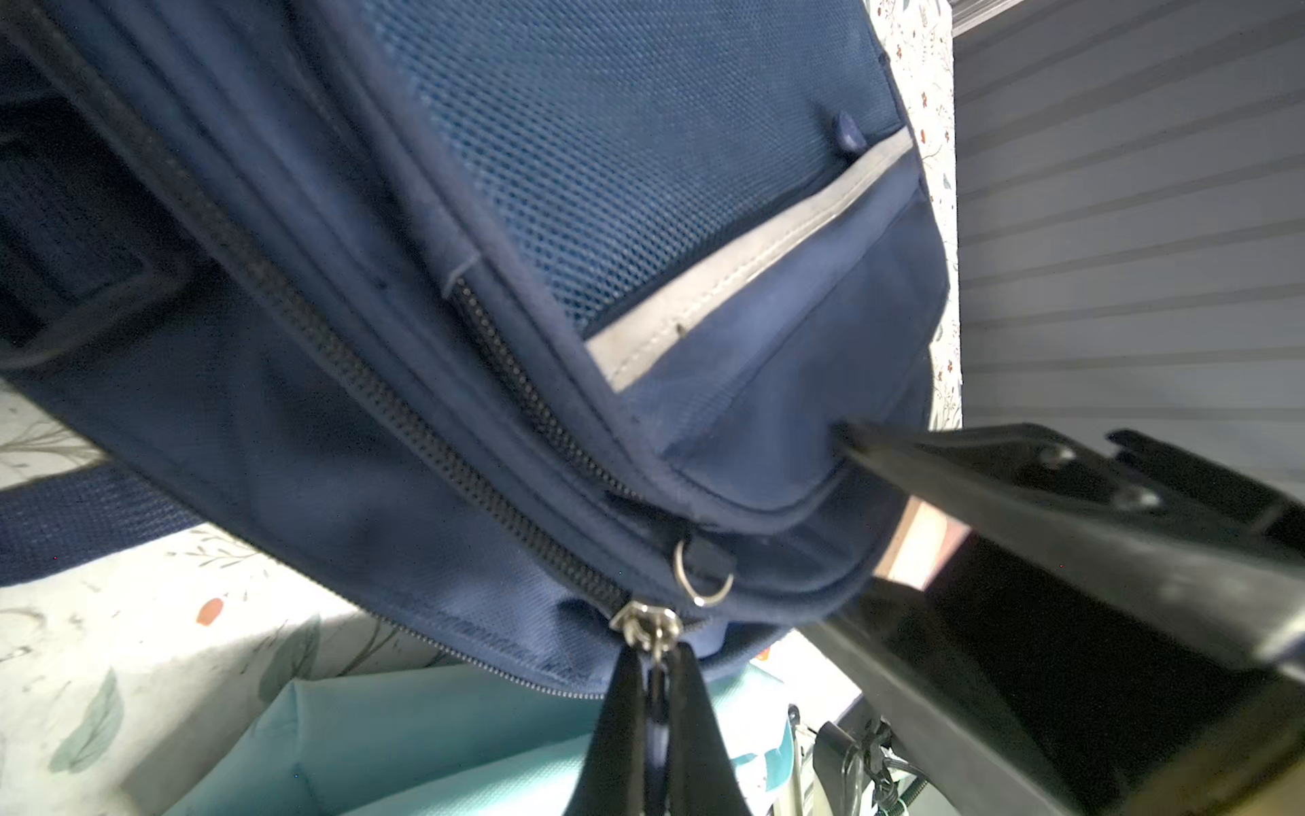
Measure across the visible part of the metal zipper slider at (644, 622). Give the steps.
Actual size ≈ 1.1 cm
Edges: (625, 605), (672, 647)
Apparent size = √((672 - 625)² + (647 - 605)²) = 63 px
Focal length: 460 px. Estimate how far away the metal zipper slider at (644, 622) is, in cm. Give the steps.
Distance = focal length · actual size / apparent size = 460 · 1.1 / 63 = 8.0 cm
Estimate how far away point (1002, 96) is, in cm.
60.4
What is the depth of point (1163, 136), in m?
0.498
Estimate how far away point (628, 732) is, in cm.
6.9
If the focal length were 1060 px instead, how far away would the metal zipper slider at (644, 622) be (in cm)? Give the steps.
Distance = focal length · actual size / apparent size = 1060 · 1.1 / 63 = 18.5 cm
